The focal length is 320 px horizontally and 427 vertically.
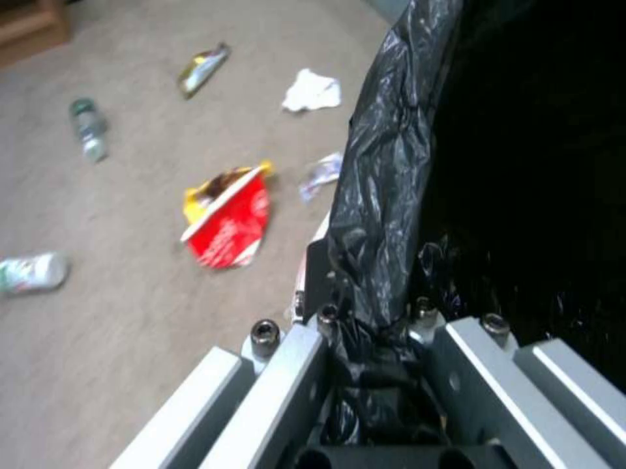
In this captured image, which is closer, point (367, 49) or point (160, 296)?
point (160, 296)

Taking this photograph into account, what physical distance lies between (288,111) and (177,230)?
1.138 ft

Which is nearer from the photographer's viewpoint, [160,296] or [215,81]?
[160,296]

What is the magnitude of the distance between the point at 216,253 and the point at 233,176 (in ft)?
0.425

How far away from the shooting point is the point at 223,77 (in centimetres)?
91.2

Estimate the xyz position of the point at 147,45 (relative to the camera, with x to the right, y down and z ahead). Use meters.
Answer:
(-0.553, -0.491, 1.067)

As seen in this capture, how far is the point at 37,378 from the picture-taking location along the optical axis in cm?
53.0

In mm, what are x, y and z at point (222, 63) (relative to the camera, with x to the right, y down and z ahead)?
(-266, -395, 952)

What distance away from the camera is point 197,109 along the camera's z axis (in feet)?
2.800

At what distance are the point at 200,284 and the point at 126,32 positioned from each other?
94.7cm

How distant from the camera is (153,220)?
674 mm

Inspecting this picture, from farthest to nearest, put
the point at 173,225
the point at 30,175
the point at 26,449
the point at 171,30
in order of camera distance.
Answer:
the point at 171,30
the point at 30,175
the point at 173,225
the point at 26,449

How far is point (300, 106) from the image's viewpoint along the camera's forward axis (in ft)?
2.588

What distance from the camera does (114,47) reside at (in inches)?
42.75

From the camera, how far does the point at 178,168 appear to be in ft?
2.442

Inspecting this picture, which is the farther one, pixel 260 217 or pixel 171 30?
pixel 171 30

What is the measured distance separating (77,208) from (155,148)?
0.199 m

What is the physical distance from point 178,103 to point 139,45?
0.360m

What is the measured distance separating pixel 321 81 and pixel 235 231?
1.364 ft

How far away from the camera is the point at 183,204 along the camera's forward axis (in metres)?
0.690

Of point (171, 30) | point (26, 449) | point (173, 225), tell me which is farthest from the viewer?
point (171, 30)

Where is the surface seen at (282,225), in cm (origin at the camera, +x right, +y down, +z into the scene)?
(-5.7, -2.0, 62.9)

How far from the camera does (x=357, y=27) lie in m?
0.962
